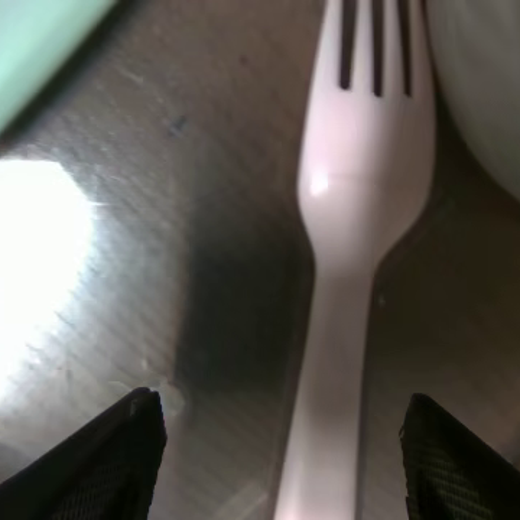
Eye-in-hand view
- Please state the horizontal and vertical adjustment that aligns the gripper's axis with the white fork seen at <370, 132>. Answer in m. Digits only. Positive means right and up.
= (0.018, 0.056)
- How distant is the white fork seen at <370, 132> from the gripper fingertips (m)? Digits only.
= 0.061
